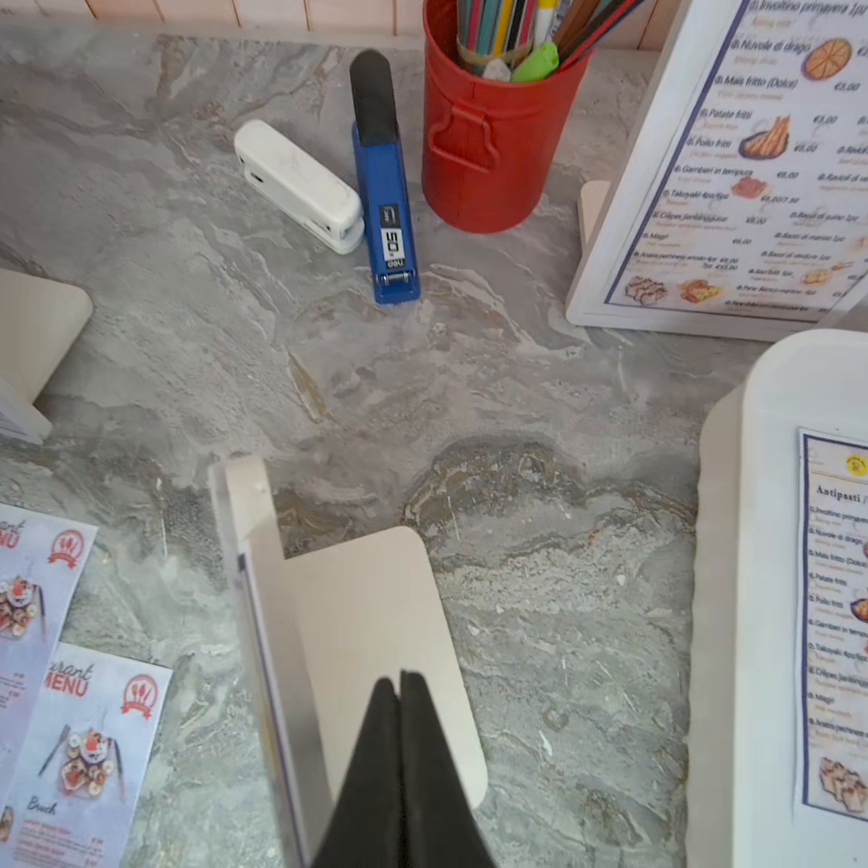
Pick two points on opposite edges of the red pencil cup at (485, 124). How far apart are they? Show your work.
True span: about 8.6 cm
Opposite edges: (425, 103), (555, 149)
Span in pixels = sqrt((555 - 425)^2 + (149 - 103)^2) = 138 px
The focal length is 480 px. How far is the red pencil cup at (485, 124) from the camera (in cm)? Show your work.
Depth = focal length * true span / span in pixels = 480 * 8.6 / 138 = 29.9 cm
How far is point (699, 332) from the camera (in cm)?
33.3
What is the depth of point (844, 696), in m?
0.279
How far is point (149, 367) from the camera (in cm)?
34.6
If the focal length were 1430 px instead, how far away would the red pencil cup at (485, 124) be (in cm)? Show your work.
Depth = focal length * true span / span in pixels = 1430 * 8.6 / 138 = 89.1 cm
